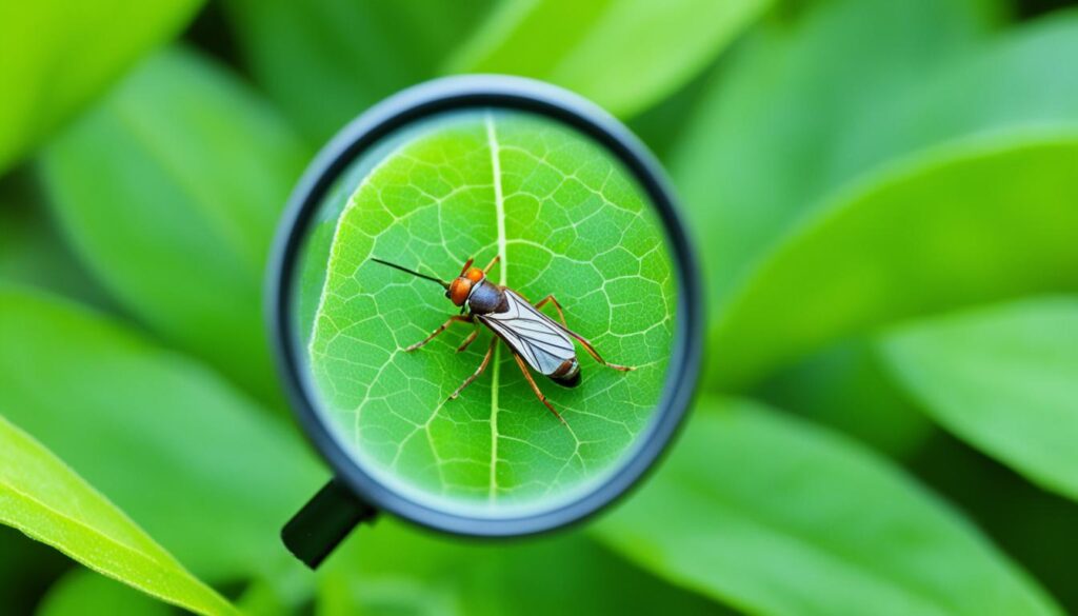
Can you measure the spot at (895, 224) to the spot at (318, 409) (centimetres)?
13.3
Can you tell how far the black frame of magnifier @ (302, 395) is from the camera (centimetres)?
24.7
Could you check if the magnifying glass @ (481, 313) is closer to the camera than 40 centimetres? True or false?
true
